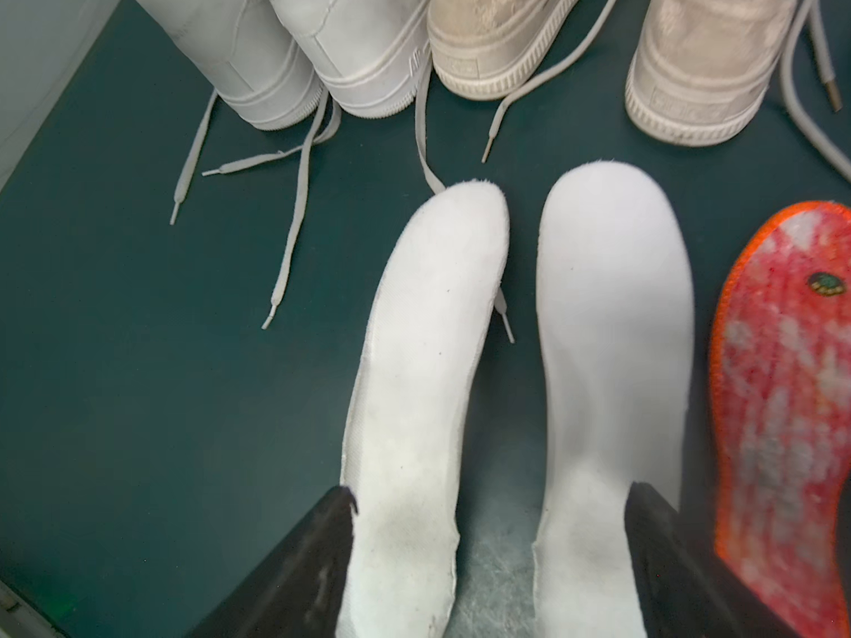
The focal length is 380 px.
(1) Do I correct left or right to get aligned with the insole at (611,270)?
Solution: right
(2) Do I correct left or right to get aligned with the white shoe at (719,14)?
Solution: right
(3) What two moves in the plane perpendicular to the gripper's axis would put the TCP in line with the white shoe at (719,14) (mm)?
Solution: 113 millimetres right / 121 millimetres up
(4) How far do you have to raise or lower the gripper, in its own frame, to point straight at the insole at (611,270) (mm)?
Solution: 7 millimetres up
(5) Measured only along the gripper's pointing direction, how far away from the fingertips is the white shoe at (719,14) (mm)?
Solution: around 166 millimetres
